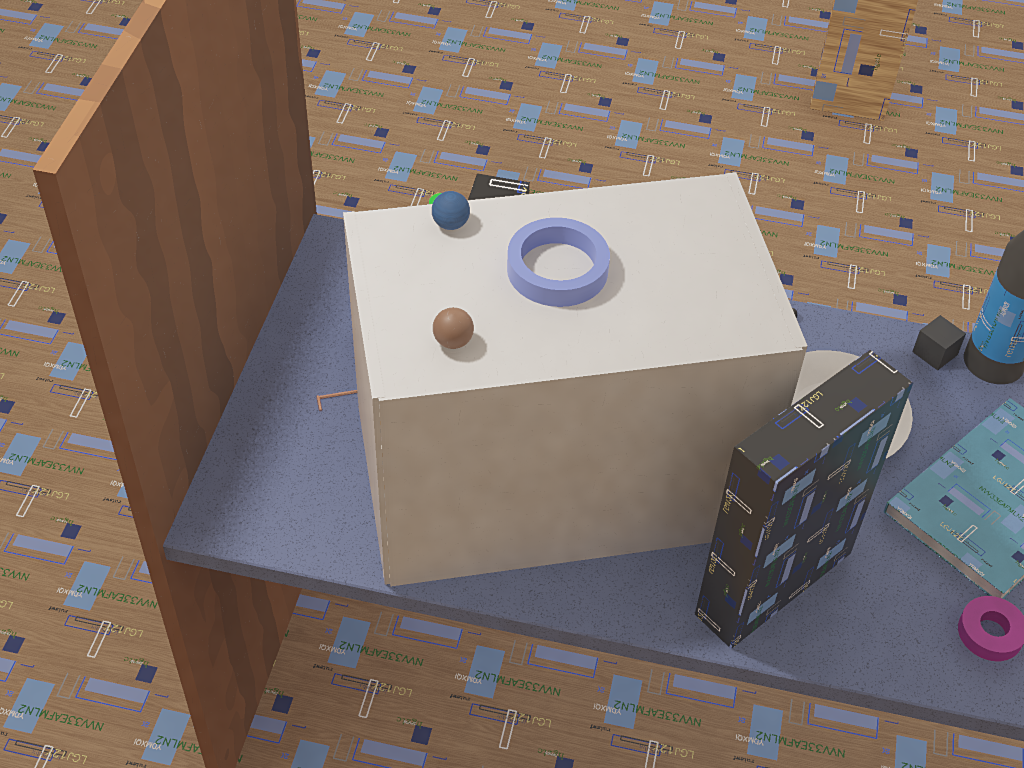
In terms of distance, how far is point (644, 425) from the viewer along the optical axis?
1.486 metres

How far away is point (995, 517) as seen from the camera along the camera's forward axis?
168.6 cm

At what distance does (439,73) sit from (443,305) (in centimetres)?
182.0

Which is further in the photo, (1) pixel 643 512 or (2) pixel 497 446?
(1) pixel 643 512

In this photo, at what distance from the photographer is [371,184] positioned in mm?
2951

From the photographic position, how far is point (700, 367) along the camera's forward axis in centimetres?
143.1

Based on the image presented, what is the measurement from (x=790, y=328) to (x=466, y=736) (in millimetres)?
991

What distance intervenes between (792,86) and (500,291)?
1.899 m

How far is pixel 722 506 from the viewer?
145.6cm

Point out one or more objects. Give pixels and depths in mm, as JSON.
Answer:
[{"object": "box", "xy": [799, 496], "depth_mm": 1425}]

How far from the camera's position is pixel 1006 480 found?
1.721 m

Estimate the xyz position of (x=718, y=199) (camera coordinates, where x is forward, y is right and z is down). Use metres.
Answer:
(1.573, 0.219, -0.196)

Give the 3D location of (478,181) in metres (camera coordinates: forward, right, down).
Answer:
(1.755, -0.040, -0.240)

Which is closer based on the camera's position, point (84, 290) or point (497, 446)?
point (84, 290)

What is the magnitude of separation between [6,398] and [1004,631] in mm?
1725

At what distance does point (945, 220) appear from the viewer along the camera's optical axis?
115.43 inches

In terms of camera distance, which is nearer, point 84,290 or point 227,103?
point 84,290

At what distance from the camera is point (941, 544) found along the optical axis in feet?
5.447
